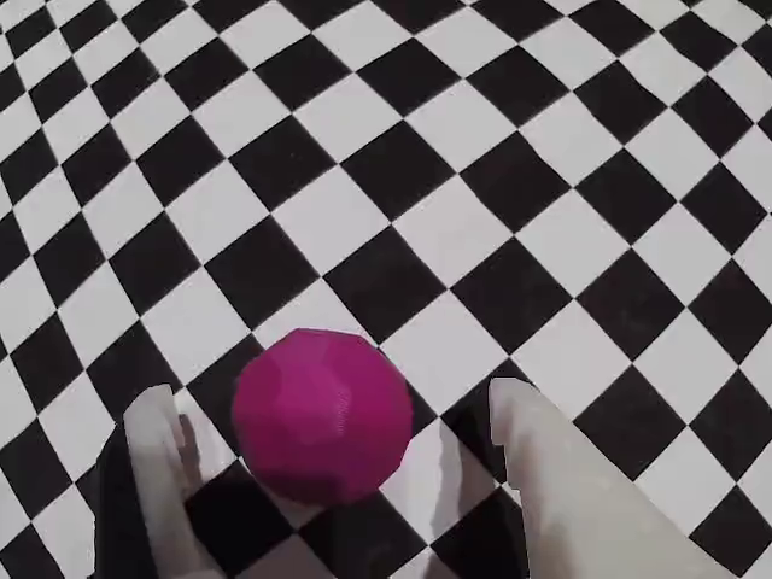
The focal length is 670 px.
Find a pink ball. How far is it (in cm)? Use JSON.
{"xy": [322, 410], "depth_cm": 10.6}
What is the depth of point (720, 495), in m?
0.132
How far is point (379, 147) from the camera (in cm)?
15.8
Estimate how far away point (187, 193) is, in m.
0.153
